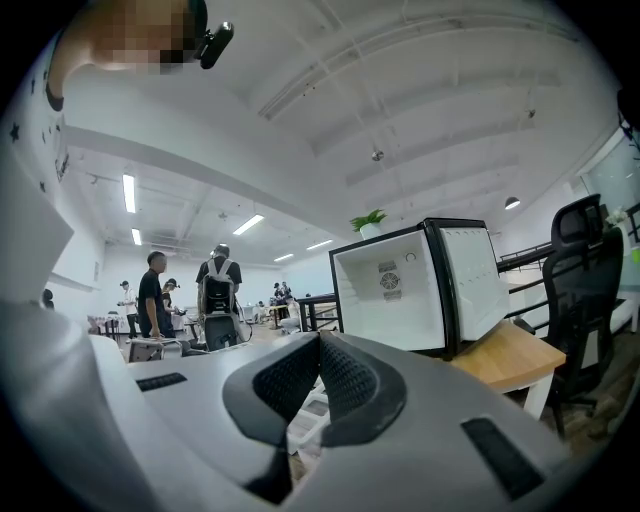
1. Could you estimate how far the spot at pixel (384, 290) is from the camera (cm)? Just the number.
70.6
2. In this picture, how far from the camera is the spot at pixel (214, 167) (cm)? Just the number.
104.4
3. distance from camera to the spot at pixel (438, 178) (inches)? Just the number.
119.6
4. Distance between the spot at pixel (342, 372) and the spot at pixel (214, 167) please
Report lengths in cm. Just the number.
157.2
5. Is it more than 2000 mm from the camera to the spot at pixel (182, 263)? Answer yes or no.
Yes.
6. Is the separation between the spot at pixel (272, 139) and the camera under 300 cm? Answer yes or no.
Yes.
